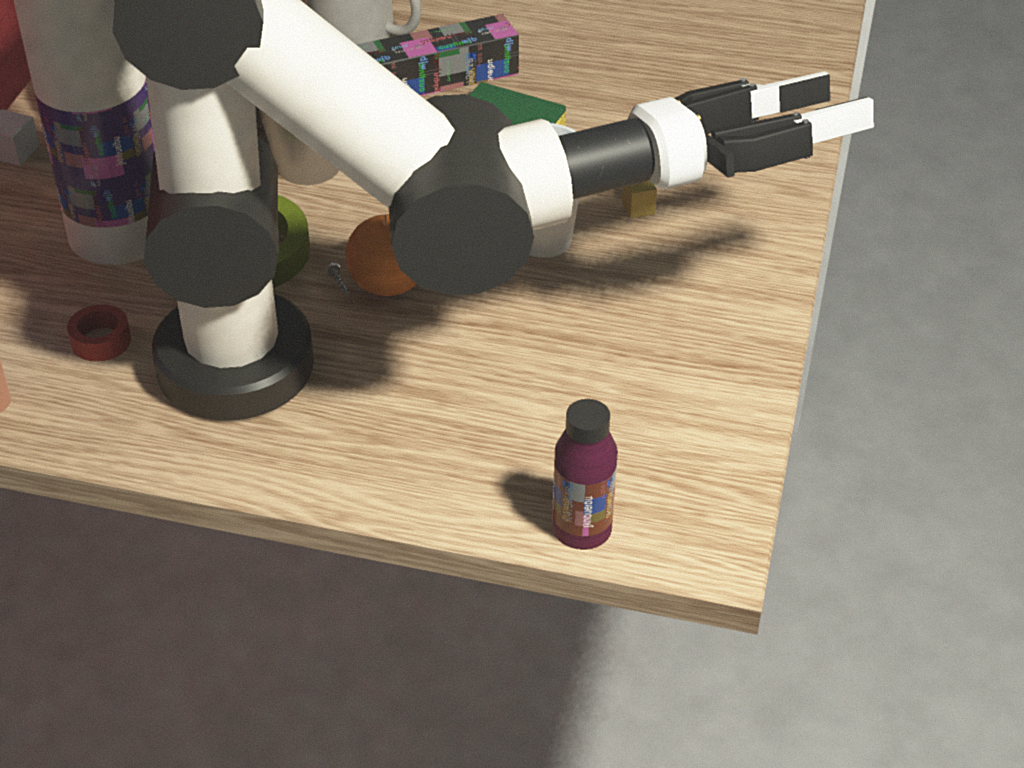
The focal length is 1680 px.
whats closer to the camera pixel (966, 316) or the block seen at (640, 199)
=> the block seen at (640, 199)
whats closer to the camera pixel (534, 255) or pixel (916, 329)
=> pixel (534, 255)
whats closer to the camera the box seen at (450, 54) or pixel (630, 743)
=> the box seen at (450, 54)
What's the distance from my viewpoint to the bolt seen at (334, 272), in cm?
=> 140 cm
